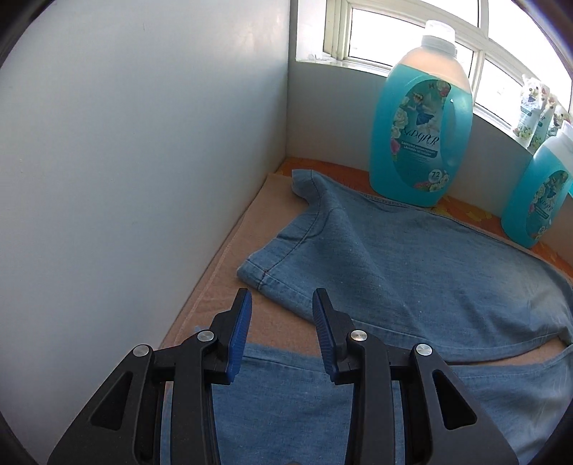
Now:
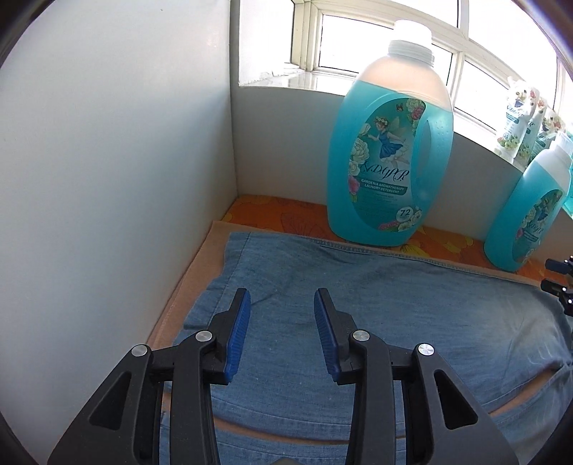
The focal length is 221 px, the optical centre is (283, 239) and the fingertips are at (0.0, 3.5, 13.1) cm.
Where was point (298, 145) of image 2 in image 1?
[344, 114]
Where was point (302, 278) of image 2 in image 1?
[353, 219]
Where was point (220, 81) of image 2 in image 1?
[282, 53]
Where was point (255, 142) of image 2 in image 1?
[306, 111]
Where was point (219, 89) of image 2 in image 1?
[281, 61]
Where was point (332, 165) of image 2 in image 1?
[377, 129]
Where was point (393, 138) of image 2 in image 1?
[426, 109]
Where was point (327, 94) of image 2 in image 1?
[369, 74]
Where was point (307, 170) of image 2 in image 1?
[350, 137]
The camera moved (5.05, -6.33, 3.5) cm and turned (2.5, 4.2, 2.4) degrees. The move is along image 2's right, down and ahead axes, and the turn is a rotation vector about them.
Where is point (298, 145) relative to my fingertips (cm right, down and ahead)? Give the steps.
In image 1: (344, 114)
Lens distortion: too large to triangulate
Depth by eye: about 30.7 cm
Right of the camera: about 2.3 cm
Down from the camera: about -14.0 cm
From the fingertips = (right, down, depth) - fingertips = (2.3, -14.0, 30.7) - (0.0, 3.5, 13.1) = (2.3, -17.5, 17.6) cm
Between the fingers? no
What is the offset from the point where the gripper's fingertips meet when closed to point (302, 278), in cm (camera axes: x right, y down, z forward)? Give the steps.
In image 1: (353, 219)
Lens distortion: small
With the camera's turn undone = (353, 219) rotated by (-2.5, -4.2, -2.4) degrees = (335, 226)
Disparity in y = 226 - 278 = -52 px
Pixels from centre = 226 - 239 = -13 px
Depth = (focal length * move down - pixels from centre * move ahead) / disparity = (221 * (-6.33) - (-13) * 3.5) / (-52) = (-1398.93 - (-45.5)) / (-52) = -1353.43 / (-52) = 26.0 cm
Right of the camera = (x - centre x) * depth / focal length = (302 - 283) * 26.0 / 221 = 2.2 cm
Down from the camera = (y - centre y) * depth / focal length = (278 - 239) * 26.0 / 221 = 4.6 cm
From the fingertips = (right, down, depth) - fingertips = (2.2, 4.6, 26.0) - (0.0, 3.5, 13.1) = (2.2, 1.1, 12.9) cm
Between the fingers? no
